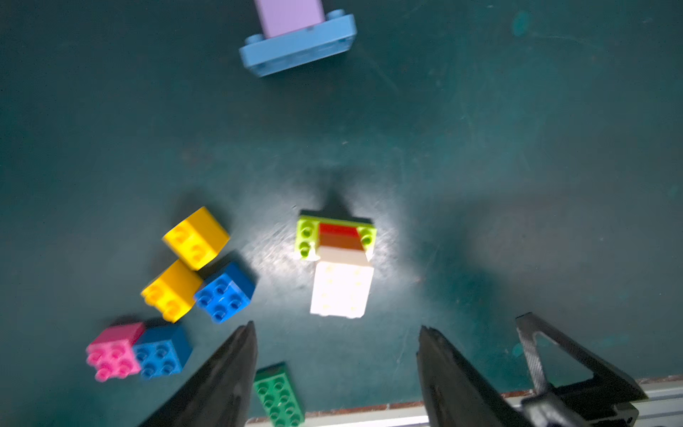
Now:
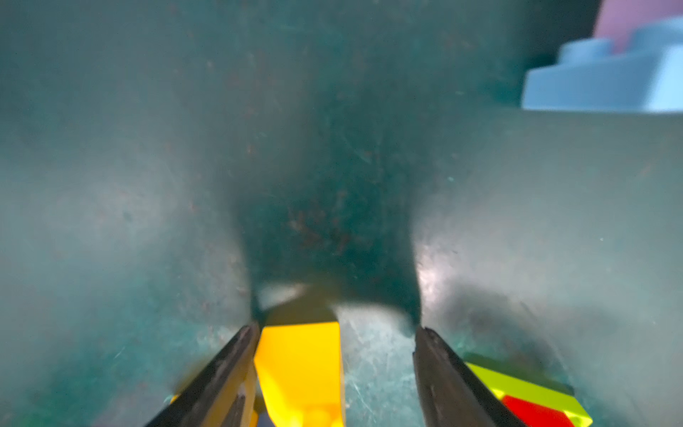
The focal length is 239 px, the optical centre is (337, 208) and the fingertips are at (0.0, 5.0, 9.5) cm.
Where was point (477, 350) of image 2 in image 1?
[309, 207]
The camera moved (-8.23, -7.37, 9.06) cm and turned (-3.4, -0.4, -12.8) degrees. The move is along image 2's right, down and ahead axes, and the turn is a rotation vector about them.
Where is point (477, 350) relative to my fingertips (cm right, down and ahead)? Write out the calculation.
Match in image 1: (309, 207)
Lens distortion: small
Corrected for the turn = (309, 207) rotated by (3.4, 0.4, 12.8) degrees = (313, 187)
Shift in x = 313 - 477 = -164 px
Pixels from centre = 313 - 337 = -24 px
Depth = (focal length × move right - pixels from centre × move ahead) / shift = (239 × (-8.23) - (-24) × 9.06) / (-164) = (-1966.97 - (-217.44)) / (-164) = -1749.53 / (-164) = 10.7 cm
Right of the camera ≈ 6.3 cm
Down from the camera ≈ 6.0 cm
From the fingertips = (right, down, depth) - fingertips = (6.3, 6.0, 10.7) - (0.0, 5.0, 9.5) = (6.3, 1.0, 1.2) cm
Between the fingers? no
